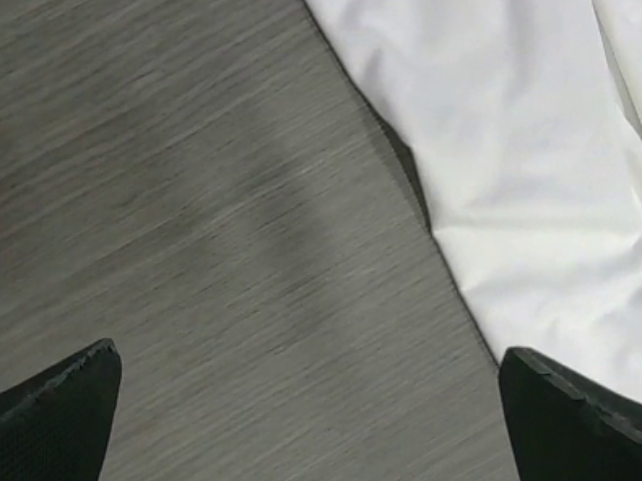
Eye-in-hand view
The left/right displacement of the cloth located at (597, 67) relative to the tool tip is 120 millimetres right.
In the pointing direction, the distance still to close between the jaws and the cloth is 162 millimetres.
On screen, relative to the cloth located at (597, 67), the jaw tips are lower.
